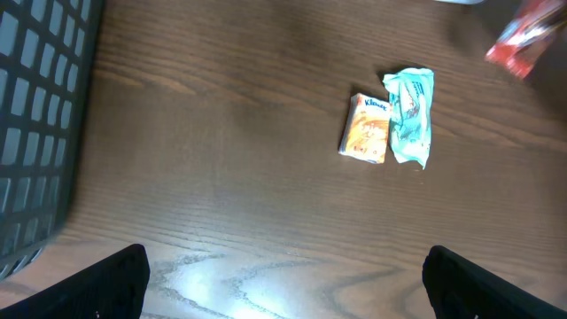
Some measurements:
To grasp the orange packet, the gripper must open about 1.9 inches.
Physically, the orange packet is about 2.9 inches in length.
